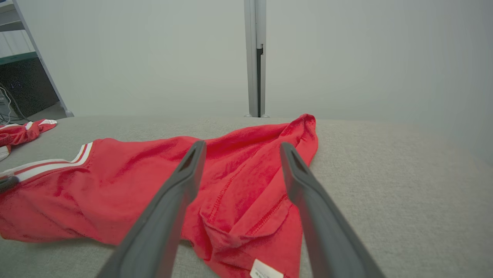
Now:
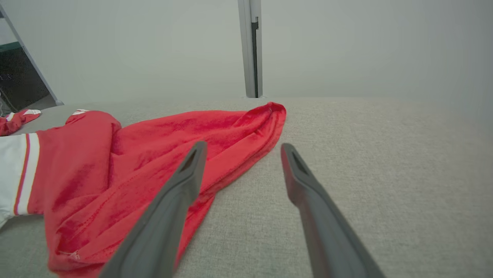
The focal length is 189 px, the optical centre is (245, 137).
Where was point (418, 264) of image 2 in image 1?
[400, 269]
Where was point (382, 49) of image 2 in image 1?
[377, 77]
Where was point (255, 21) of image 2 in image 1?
[260, 48]
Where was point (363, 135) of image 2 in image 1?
[356, 156]
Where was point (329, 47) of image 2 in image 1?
[328, 73]
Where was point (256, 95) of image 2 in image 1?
[259, 114]
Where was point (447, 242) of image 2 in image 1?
[426, 251]
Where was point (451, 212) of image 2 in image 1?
[432, 226]
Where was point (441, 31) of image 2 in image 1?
[431, 62]
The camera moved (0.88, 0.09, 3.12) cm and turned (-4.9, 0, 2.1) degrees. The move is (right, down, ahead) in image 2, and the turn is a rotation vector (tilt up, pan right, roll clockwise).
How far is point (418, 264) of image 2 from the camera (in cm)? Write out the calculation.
Match in image 1: (400, 269)
Lens distortion: too large to triangulate
Depth by eye ≈ 13.4 cm
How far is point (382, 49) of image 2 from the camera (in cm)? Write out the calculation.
Match in image 1: (377, 77)
Lens distortion: small
Without the rotation = (377, 77) rotated by (4.9, 0, -2.1) degrees = (379, 54)
Disparity in y = 54 − 49 = 5 px, too small to triangulate
Depth by eye ≈ 54.0 cm
